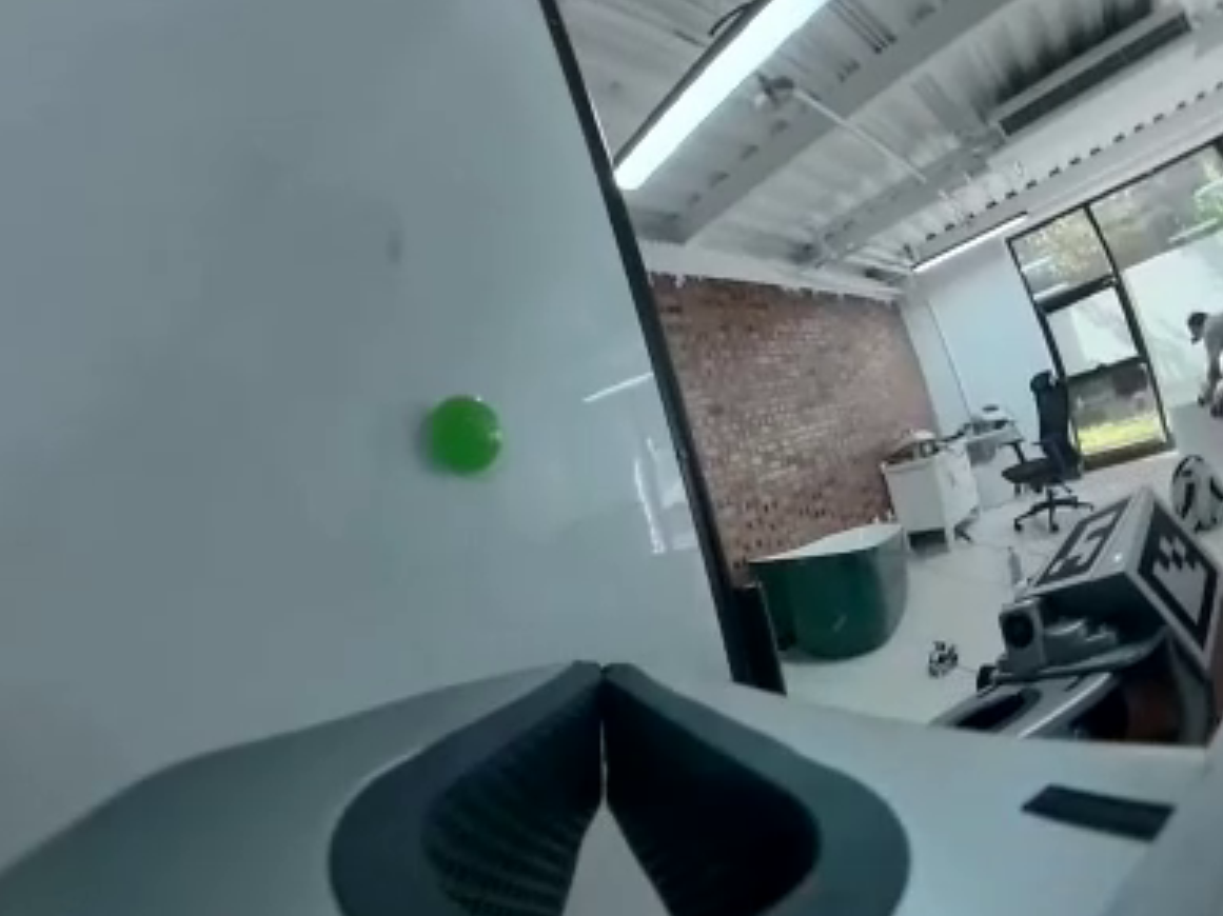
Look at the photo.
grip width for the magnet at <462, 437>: 4cm.
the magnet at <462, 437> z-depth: 21cm.
